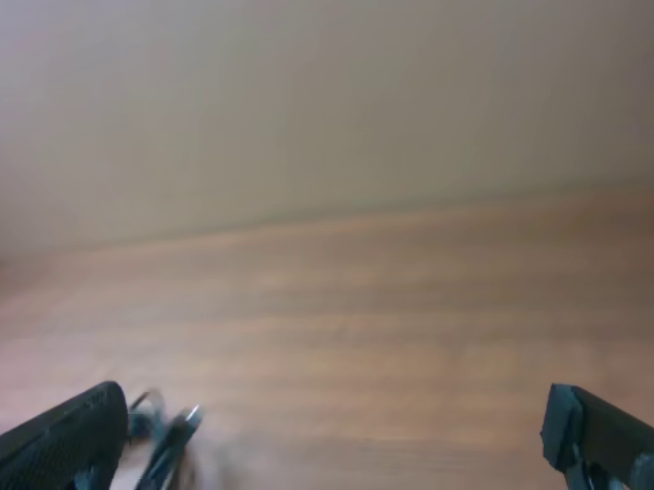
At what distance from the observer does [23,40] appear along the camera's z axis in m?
0.66

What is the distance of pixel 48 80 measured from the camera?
68.8 centimetres

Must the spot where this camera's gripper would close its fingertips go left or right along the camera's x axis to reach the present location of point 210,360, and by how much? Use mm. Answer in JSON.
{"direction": "left", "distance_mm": 116}

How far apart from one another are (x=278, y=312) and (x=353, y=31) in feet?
1.17

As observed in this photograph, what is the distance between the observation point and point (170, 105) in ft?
2.16

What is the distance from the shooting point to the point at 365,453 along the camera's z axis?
11.65 inches

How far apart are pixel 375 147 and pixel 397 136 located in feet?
0.11

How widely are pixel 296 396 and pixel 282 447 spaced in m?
0.05

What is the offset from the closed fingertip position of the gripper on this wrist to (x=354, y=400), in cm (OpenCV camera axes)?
(1.9, 8.6, 24.5)

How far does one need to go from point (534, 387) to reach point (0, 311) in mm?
736

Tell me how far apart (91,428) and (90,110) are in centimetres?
73.5

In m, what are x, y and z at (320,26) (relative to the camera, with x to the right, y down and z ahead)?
(-0.007, -0.276, 0.555)

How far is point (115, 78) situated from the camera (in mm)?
659

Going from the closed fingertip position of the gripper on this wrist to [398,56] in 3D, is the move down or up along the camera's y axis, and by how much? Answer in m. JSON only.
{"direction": "up", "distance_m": 0.271}

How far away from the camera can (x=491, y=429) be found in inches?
11.29

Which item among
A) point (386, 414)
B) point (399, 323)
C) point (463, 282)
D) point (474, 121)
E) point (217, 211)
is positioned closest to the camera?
point (386, 414)

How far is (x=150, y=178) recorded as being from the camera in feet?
2.40

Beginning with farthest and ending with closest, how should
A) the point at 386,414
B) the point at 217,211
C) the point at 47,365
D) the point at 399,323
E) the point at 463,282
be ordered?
the point at 217,211 → the point at 47,365 → the point at 463,282 → the point at 399,323 → the point at 386,414

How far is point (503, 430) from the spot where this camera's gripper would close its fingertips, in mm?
236

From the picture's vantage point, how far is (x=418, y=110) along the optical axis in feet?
1.89

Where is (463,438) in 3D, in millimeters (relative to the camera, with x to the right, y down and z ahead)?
(90, 127, 286)

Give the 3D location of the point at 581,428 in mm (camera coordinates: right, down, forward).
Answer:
(49, 35, 83)

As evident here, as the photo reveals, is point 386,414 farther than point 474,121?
No

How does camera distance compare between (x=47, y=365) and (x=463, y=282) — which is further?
(x=47, y=365)

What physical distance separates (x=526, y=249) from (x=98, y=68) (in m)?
0.64

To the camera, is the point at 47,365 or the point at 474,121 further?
the point at 474,121

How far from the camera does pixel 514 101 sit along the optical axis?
0.54 meters
